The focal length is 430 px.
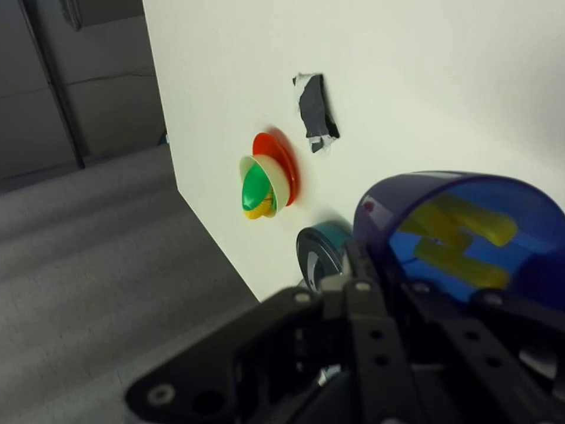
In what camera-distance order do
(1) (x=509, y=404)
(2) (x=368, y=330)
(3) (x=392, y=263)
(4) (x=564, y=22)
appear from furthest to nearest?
(4) (x=564, y=22), (3) (x=392, y=263), (2) (x=368, y=330), (1) (x=509, y=404)

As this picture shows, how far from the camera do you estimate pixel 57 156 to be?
3.581 m

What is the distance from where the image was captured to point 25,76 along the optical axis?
3154mm

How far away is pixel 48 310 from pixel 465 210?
1494mm

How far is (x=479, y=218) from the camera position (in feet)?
0.584

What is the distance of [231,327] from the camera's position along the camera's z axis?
108 millimetres

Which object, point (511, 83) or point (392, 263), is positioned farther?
point (511, 83)

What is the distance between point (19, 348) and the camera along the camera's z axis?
1.277 metres

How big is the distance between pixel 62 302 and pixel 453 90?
144.1 cm

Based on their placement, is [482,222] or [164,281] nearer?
[482,222]

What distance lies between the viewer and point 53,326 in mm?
1335

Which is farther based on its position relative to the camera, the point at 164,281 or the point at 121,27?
the point at 121,27

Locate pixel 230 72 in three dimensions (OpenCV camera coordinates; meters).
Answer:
(-0.072, -0.193, 0.599)

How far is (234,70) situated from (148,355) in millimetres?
965

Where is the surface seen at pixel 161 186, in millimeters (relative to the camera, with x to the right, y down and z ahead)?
(-531, -110, 1901)

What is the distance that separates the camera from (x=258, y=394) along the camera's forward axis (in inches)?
4.11

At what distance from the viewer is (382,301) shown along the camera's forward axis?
120mm

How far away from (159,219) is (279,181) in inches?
51.44

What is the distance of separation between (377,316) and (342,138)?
1.106 feet

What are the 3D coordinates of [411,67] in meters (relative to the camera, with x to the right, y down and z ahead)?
(0.095, -0.106, 0.317)

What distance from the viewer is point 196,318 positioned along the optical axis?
1.358m

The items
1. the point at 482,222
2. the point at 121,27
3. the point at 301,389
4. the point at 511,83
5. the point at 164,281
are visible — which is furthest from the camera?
the point at 121,27
